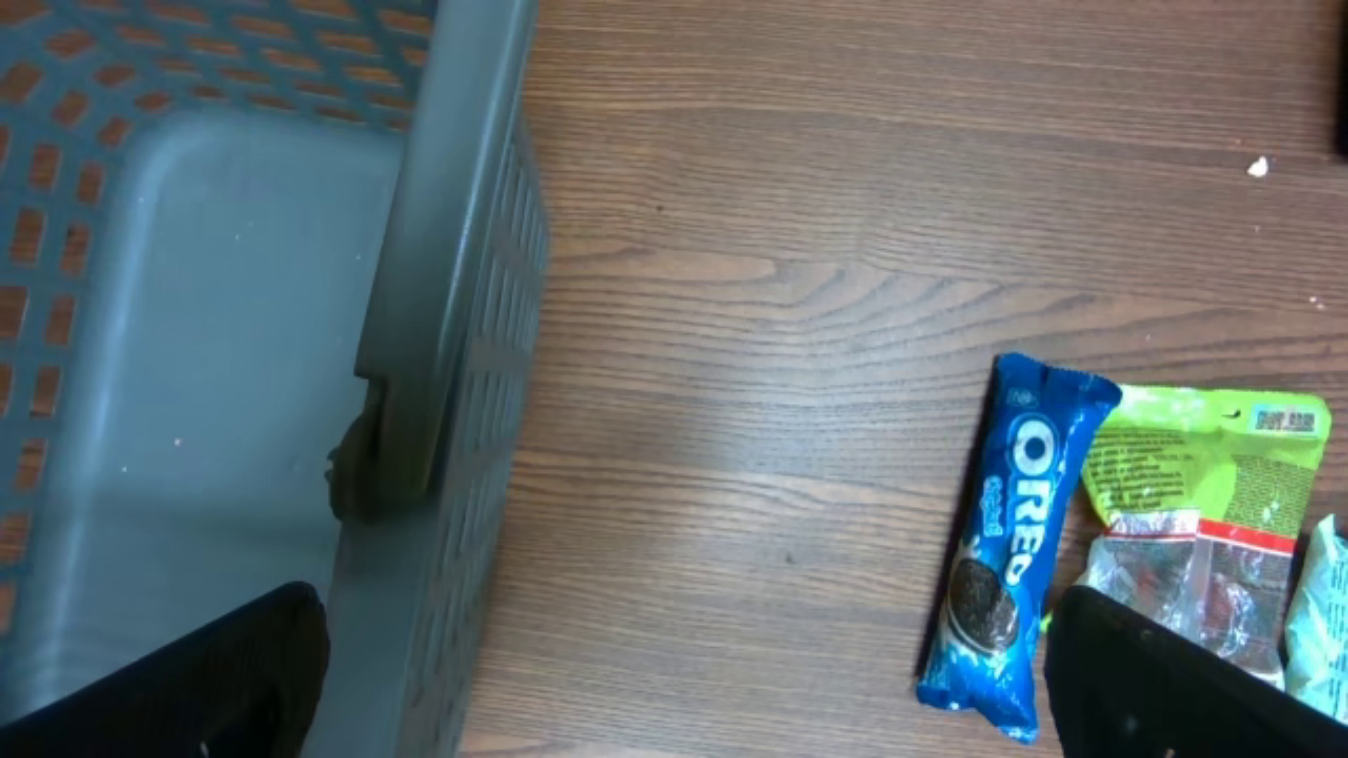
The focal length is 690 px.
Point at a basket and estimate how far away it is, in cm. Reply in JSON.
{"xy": [274, 224], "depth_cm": 37.0}
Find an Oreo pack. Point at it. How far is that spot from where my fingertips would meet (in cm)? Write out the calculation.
Where the fingertips would meet: at (669, 622), depth ≈ 9.5 cm
Oreo pack: at (1056, 403), depth ≈ 35.8 cm
Ahead = object depth − fingertip depth = 35.8 − 9.5 = 26.3 cm
Right of the fingertips ≈ 20.1 cm
Down from the fingertips ≈ -2.2 cm
Total distance = √(ahead² + right² + down²) = √(26.3² + 20.1² + (-2.2)²) = 33.2 cm
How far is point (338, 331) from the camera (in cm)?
36.8
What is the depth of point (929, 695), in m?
0.376
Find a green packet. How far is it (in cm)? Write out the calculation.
Position in the image: (1205, 455)
Opposite edges: (1091, 502), (1294, 540)
Apparent span = √((1294 − 1091)² + (540 − 502)²) = 207 px
Physical span ≈ 10.6 cm
Depth = focal length × physical span / apparent span = 690 × 10.6 / 207 = 35.3 cm
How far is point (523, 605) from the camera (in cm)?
38.8
